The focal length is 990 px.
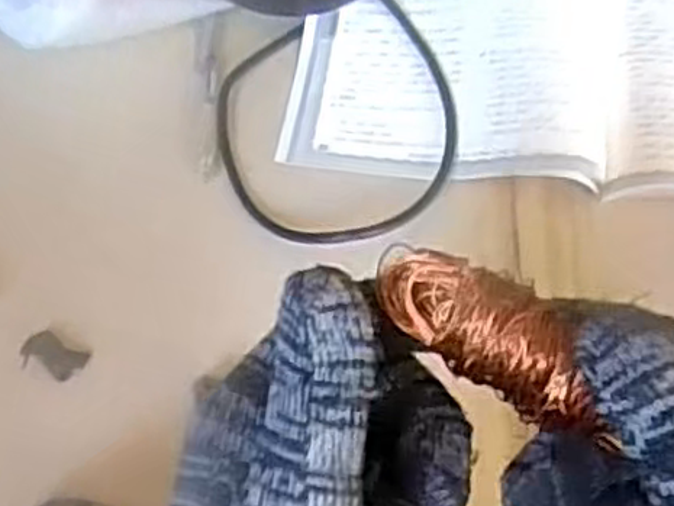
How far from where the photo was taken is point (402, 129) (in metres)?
0.571

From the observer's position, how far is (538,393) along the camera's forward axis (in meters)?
0.241

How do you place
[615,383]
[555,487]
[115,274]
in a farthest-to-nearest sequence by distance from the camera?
[115,274], [555,487], [615,383]

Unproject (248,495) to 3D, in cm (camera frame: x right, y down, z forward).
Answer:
(-2.1, 5.6, 22.9)

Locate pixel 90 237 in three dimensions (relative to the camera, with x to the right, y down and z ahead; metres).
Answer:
(-0.133, -0.009, 0.528)

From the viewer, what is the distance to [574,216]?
54.3 cm

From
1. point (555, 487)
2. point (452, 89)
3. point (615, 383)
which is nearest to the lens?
point (615, 383)

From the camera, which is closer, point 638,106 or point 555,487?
point 555,487

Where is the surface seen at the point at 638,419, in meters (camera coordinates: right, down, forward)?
(0.068, 0.038, 0.226)

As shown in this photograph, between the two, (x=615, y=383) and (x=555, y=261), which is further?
(x=555, y=261)

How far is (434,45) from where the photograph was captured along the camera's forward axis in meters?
0.594

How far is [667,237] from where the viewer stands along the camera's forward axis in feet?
1.767

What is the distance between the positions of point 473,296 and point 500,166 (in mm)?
313

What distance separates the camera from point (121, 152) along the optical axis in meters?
0.562

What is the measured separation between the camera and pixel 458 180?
1.784 ft

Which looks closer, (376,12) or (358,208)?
(358,208)

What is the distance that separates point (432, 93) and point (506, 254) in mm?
112

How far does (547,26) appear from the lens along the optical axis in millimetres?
589

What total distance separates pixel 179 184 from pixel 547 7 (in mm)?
244

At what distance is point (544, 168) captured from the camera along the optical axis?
54.8 centimetres

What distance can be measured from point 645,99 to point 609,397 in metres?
0.381

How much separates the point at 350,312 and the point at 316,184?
0.325 metres

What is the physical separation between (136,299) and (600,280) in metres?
0.242
